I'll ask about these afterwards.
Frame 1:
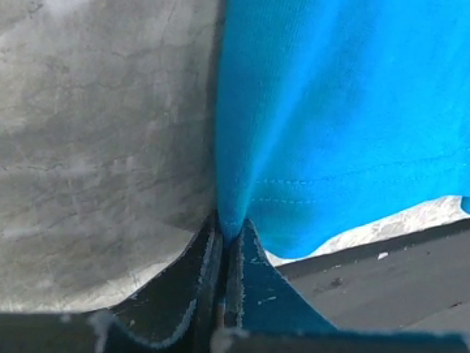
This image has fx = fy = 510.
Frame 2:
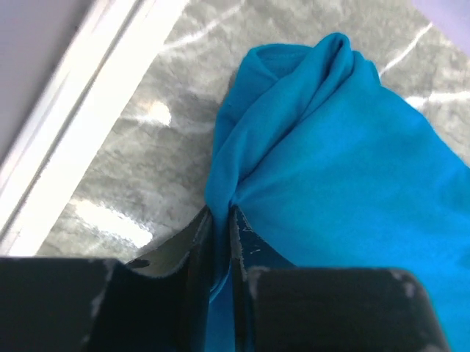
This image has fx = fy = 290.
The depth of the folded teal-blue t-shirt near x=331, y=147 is 6.0 inches.
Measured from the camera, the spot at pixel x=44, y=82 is 5.9 inches away.
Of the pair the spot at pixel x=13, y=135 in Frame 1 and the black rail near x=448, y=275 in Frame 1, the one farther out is the black rail near x=448, y=275 in Frame 1.
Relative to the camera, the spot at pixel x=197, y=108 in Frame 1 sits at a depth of 4.8 inches.
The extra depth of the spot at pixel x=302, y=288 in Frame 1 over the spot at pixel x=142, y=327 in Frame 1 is 5.0 inches.
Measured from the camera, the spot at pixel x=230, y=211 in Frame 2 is 5.4 inches away.
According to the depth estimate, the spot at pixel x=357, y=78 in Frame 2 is 5.9 inches from the camera.
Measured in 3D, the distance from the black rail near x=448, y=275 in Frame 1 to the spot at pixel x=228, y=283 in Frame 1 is 7.8 inches.
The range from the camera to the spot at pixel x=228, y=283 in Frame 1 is 3.9 inches.
